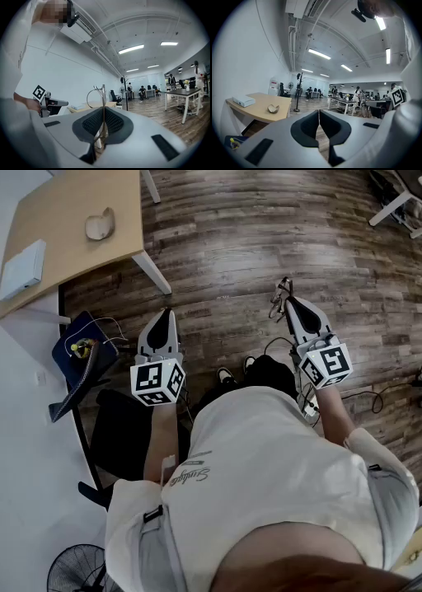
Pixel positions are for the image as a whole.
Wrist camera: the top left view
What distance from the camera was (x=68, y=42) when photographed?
4.029 feet

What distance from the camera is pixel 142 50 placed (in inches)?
109.29

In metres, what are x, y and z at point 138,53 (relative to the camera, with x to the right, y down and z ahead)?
(2.661, -2.348, 3.169)

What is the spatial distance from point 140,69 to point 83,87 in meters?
6.044

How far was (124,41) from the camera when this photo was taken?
226.6cm

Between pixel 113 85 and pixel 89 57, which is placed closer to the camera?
pixel 89 57

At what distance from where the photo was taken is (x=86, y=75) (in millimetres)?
1897

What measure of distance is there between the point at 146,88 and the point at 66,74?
20.352 feet

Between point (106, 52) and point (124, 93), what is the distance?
15.186 feet

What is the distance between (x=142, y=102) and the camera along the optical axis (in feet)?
9.442

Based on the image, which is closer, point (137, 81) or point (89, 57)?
point (89, 57)

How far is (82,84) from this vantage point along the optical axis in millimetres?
1649

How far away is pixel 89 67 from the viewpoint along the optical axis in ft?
6.843

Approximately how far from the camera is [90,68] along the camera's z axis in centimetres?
215.5

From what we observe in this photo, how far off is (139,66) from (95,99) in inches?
232.55

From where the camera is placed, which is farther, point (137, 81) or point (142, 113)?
point (137, 81)

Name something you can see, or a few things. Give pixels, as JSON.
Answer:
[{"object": "glasses", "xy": [95, 92]}]

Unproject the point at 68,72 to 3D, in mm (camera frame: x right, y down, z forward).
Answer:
(-1098, -295, 1244)
